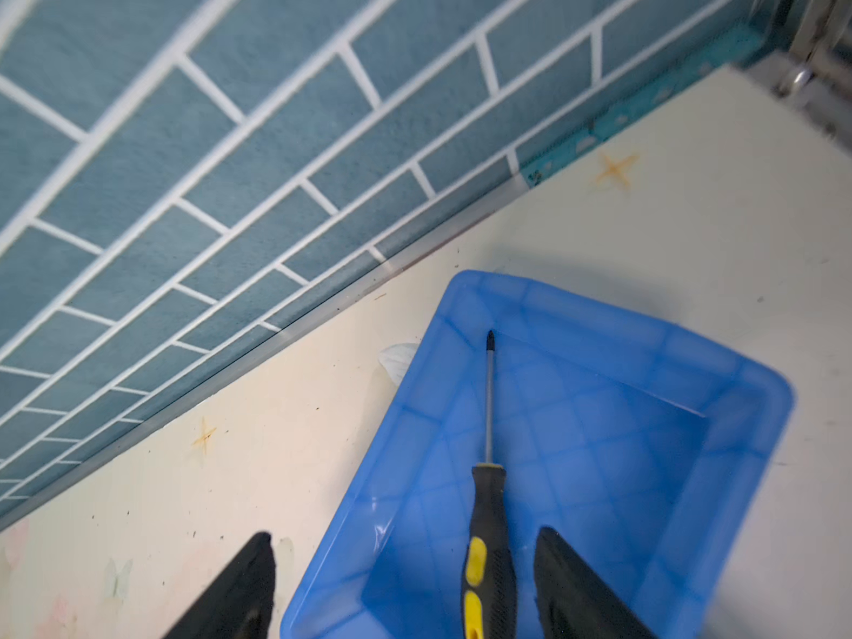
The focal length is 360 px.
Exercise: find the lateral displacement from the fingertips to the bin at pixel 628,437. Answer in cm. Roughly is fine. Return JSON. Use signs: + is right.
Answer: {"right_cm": 12}
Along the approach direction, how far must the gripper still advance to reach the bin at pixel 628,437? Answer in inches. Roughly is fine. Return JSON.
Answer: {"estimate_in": 3}
